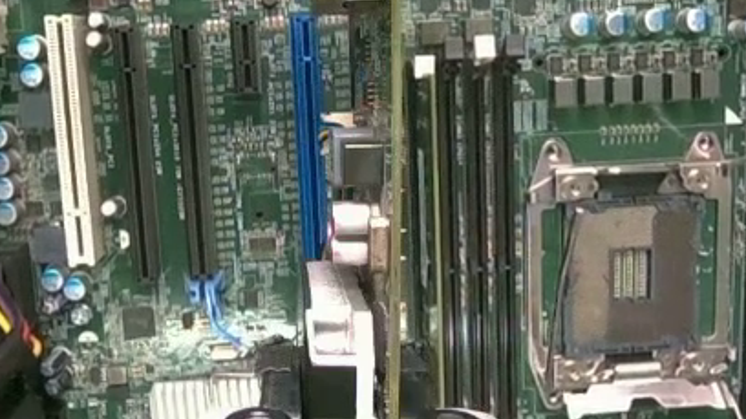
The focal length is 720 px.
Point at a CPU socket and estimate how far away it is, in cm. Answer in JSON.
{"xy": [629, 304], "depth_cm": 26.6}
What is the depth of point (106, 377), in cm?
26.6
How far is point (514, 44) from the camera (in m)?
0.236
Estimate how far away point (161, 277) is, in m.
0.262
